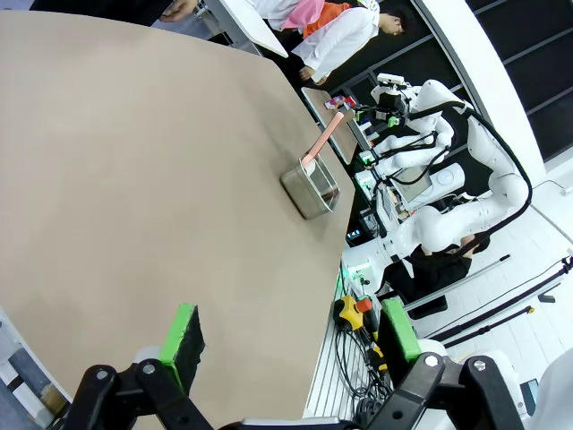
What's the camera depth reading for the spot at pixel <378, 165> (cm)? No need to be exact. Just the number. 211
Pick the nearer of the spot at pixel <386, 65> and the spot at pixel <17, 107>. spot at pixel <17, 107>
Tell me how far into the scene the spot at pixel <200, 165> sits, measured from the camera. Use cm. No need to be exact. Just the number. 43
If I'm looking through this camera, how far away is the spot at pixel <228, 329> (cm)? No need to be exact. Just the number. 33
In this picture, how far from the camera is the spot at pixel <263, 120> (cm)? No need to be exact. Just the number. 71
